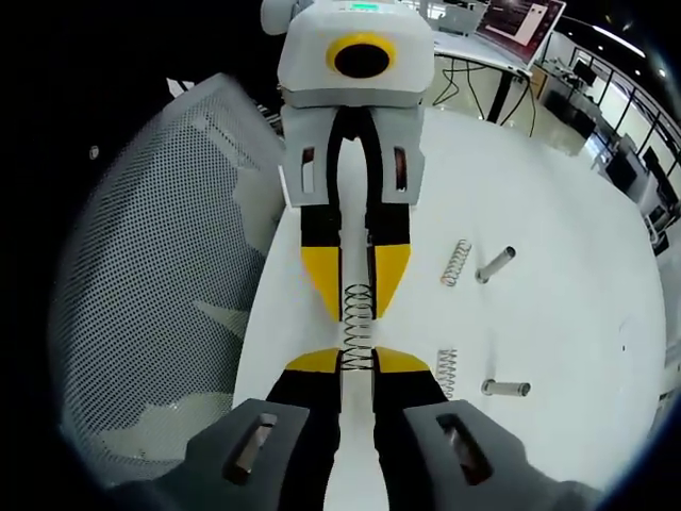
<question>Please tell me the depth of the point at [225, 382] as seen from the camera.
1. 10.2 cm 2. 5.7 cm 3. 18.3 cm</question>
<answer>3.</answer>
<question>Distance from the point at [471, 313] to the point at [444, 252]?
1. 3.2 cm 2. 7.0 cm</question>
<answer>2.</answer>
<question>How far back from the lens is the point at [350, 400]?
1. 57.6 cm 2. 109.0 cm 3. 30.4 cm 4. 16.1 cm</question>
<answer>4.</answer>
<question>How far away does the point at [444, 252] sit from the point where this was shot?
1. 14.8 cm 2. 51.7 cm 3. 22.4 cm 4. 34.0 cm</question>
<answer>3.</answer>
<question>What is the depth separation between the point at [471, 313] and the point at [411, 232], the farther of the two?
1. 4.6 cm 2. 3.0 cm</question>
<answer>1.</answer>
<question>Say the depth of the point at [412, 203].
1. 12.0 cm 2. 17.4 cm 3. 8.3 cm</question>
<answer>1.</answer>
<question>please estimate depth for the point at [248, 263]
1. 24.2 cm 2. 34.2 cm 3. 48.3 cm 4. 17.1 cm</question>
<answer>1.</answer>
